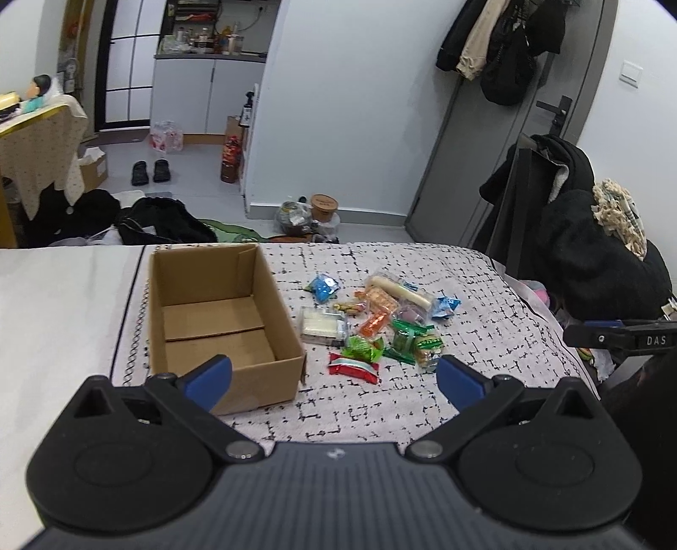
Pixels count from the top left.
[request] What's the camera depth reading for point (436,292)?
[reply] about 601 mm
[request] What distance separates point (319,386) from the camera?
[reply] about 392 mm
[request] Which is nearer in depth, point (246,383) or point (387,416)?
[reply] point (246,383)
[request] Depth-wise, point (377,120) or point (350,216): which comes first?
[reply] point (377,120)
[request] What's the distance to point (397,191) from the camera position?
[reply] about 1714 mm
